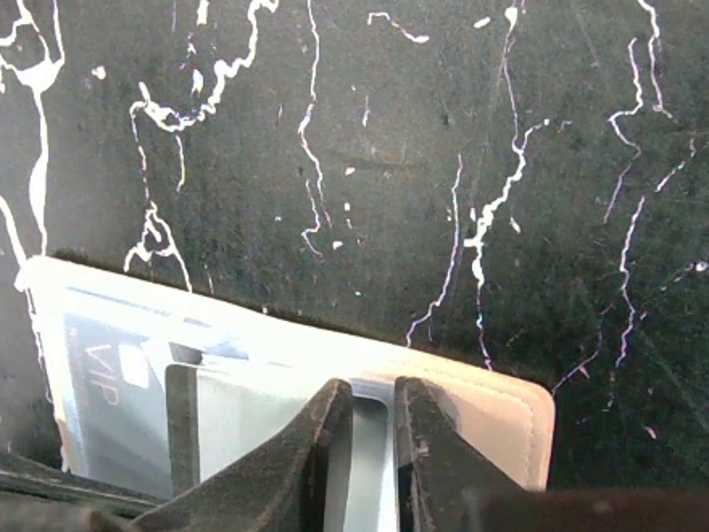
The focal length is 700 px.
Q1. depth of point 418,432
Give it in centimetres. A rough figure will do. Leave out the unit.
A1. 11

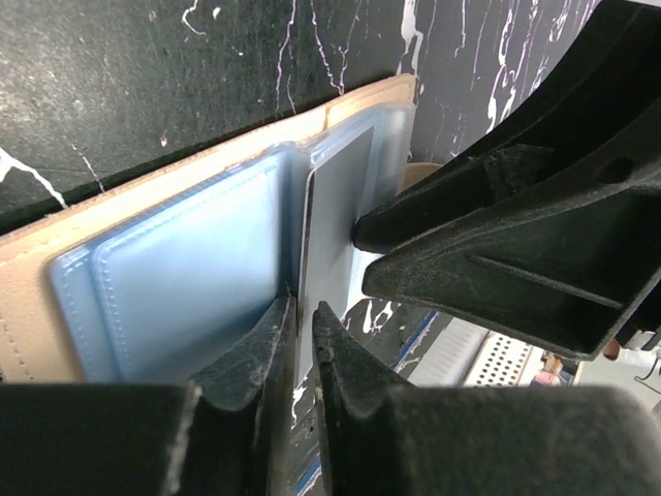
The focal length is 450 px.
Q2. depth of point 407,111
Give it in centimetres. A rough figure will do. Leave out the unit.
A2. 18

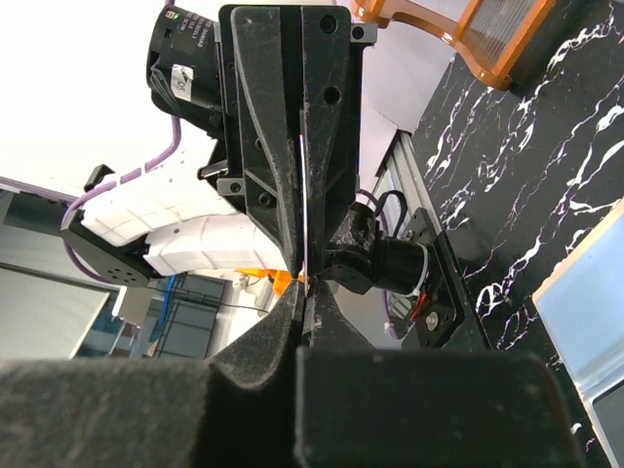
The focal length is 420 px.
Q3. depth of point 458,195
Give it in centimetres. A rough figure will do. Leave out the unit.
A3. 47

